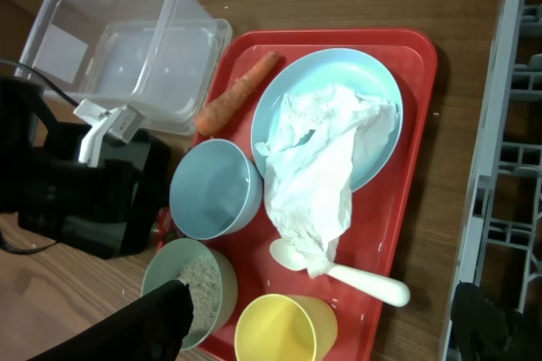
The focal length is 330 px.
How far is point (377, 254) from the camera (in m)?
0.337
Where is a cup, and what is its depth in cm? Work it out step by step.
Location: (287, 329)
Edge pixels: (237, 327), (336, 327)
Apparent size = 336 - 237 = 99 px
True size: about 9.1 cm
Depth = focal length * true size / apparent size = 330 * 9.1 / 99 = 30.3 cm
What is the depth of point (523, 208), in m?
0.294
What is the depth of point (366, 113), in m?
0.345
